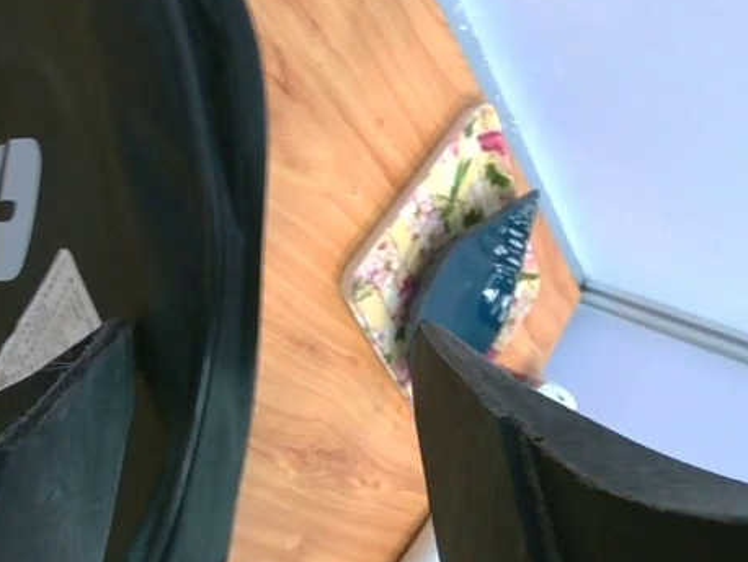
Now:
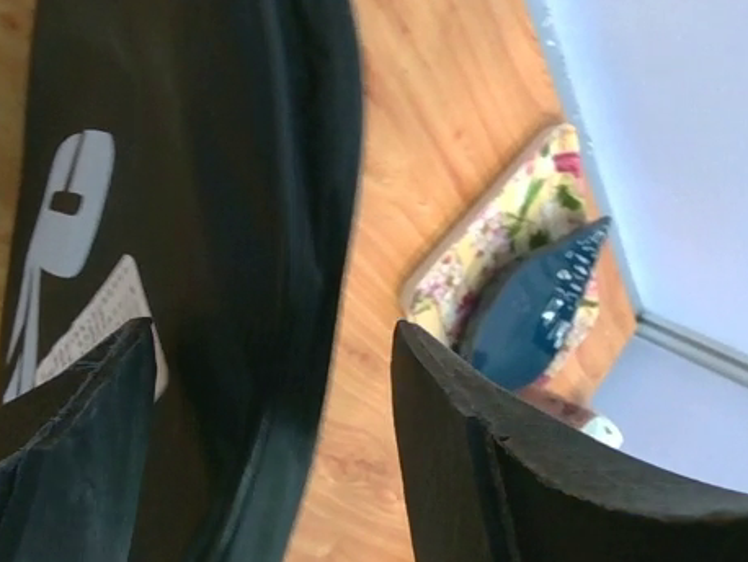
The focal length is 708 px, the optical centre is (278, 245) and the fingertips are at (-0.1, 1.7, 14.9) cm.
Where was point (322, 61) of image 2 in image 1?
[224, 49]
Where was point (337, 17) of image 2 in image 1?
[232, 8]
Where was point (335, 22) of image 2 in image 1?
[232, 13]
